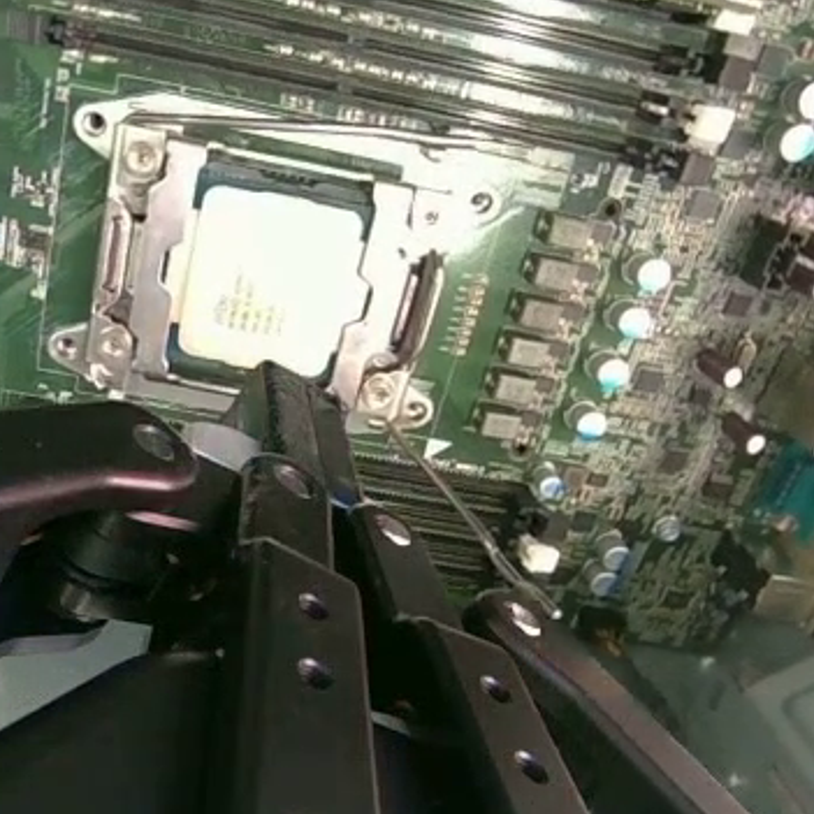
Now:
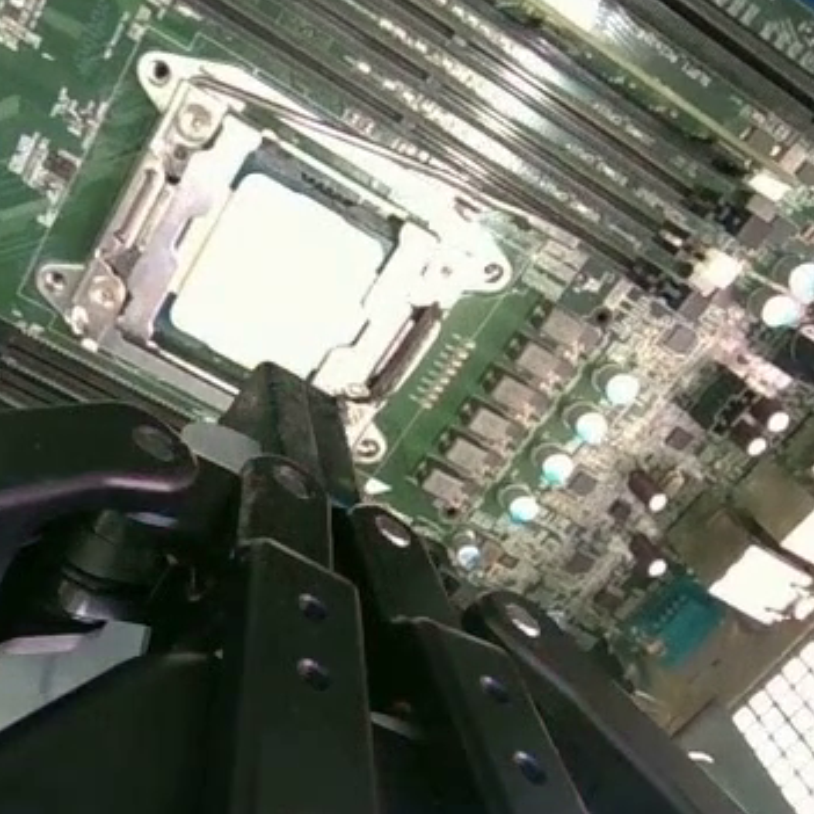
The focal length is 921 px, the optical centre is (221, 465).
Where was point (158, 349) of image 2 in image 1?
[179, 378]
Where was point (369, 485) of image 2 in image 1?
[430, 447]
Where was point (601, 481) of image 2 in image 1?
[669, 372]
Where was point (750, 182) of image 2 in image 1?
[715, 24]
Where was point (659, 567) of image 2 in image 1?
[758, 442]
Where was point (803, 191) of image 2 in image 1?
[785, 10]
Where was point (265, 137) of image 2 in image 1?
[211, 150]
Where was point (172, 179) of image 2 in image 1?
[139, 218]
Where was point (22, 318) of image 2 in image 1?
[48, 390]
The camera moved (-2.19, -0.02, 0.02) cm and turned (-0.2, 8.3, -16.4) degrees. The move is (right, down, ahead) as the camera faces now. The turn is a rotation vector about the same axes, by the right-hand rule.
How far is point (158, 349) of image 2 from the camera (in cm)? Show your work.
Same point in image 1: (179, 378)
Lens distortion: small
With the camera's turn undone = (179, 378) rotated by (0.2, -8.3, 16.4) degrees = (73, 346)
Parallax in x = 73 − 158 = -85 px
Pixels from centre = 73 − 221 = -148 px
Depth = (focal length × move right − pixels from centre × move ahead) ÷ parallax = (921 × (-2.19) − (-148) × 0.02) ÷ (-85) = (-2016.99 − (-2.96)) ÷ (-85) = -2014.03 ÷ (-85) = 23.7 cm
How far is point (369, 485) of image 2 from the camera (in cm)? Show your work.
Same point in image 1: (430, 447)
Lens distortion: small
With the camera's turn undone = (430, 447) rotated by (0.2, -8.3, 16.4) degrees = (292, 484)
Parallax in x = 292 − 369 = -77 px
Pixels from centre = 292 − 221 = 71 px
Depth = (focal length × move right − pixels from centre × move ahead) ÷ parallax = (921 × (-2.19) − 71 × 0.02) ÷ (-77) = (-2016.99 − 1.42) ÷ (-77) = -2018.41 ÷ (-77) = 26.2 cm
